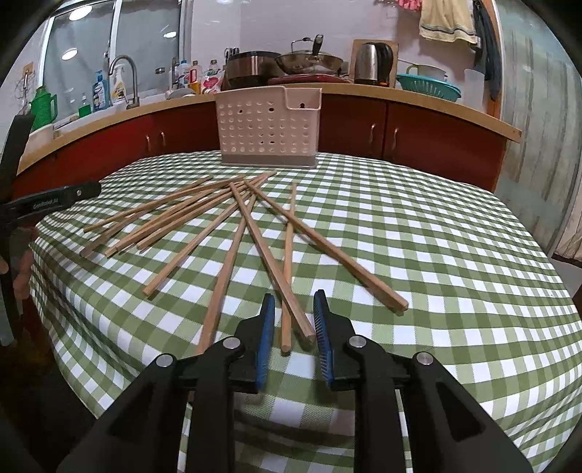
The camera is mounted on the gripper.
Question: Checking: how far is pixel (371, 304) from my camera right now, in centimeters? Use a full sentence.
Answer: Pixel (371, 304) has a depth from the camera of 14 cm.

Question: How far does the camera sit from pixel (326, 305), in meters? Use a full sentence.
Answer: The distance between the lens and pixel (326, 305) is 0.10 m.

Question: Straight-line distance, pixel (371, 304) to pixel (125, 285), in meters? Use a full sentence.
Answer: Measured in 3D, the distance from pixel (371, 304) to pixel (125, 285) is 0.19 m.

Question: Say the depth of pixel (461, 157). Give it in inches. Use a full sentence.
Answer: From where the picture was taken, pixel (461, 157) is about 18 in away.

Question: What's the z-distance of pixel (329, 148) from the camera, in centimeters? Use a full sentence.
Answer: The distance between the lens and pixel (329, 148) is 71 cm.

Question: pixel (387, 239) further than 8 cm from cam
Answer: yes

